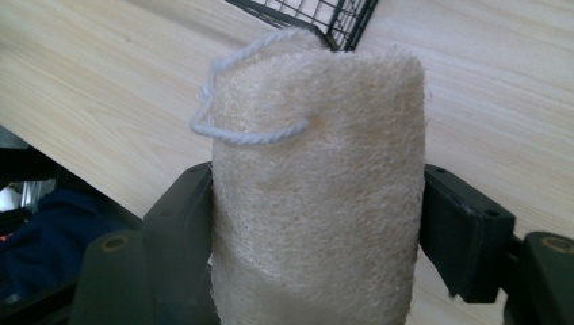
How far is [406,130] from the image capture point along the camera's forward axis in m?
0.069

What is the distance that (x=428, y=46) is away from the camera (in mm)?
184

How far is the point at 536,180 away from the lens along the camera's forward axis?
0.176 meters

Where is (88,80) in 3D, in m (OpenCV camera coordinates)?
(-0.189, -0.078, 0.280)

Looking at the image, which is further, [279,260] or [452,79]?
[452,79]

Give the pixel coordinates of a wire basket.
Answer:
(318, 16)

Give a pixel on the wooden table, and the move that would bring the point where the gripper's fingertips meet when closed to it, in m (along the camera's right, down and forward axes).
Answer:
[102, 81], offset (-0.182, -0.082, 0.162)

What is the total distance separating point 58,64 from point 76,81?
0.093 feet

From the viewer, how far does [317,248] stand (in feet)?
0.231

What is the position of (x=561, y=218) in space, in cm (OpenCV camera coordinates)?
(16.4, 3.4, 17.5)

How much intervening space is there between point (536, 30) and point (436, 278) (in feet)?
0.536

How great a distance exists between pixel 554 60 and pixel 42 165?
71.7cm

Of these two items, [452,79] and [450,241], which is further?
[452,79]

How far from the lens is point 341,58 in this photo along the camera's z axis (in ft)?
0.204

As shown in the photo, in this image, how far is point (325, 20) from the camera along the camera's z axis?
7.91 inches

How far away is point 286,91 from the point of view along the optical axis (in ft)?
0.207

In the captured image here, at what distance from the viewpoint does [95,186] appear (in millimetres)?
295

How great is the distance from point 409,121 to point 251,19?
0.187 m
